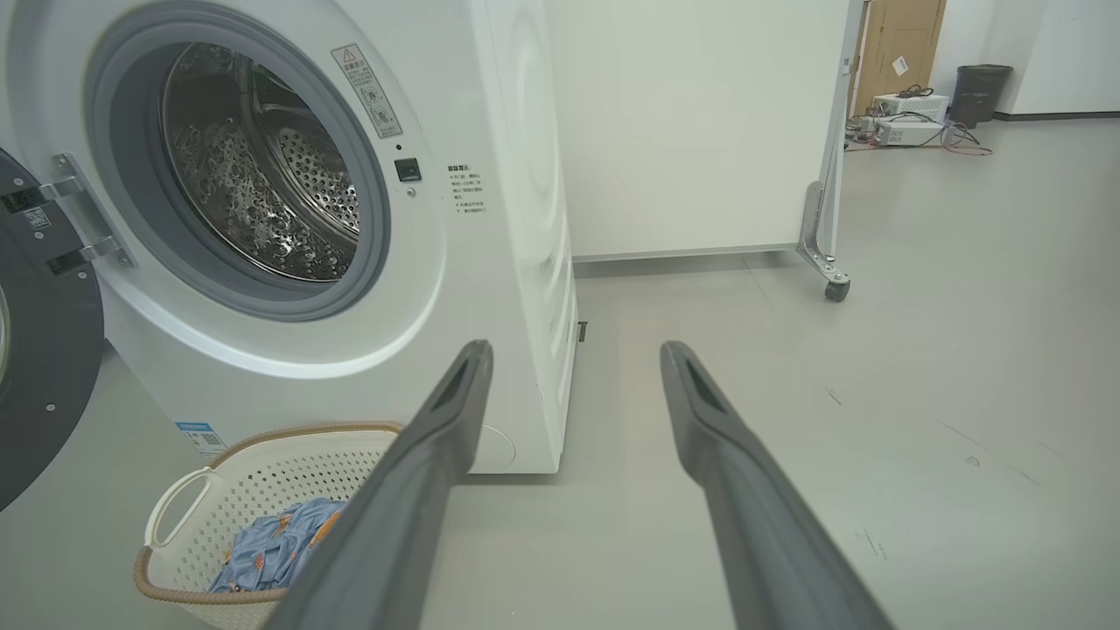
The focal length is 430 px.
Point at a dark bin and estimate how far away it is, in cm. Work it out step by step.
Position in the image: (975, 87)
Edges: (955, 82), (997, 101)
Size in pixels = √((997 − 955)² + (101 − 82)²) = 46 px
Physical size ≈ 24.1 cm
Depth = focal length × physical size / size in pixels = 430 × 24.1 / 46 = 225.3 cm
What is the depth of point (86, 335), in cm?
47.2
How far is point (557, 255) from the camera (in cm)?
70.8
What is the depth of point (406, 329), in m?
0.520
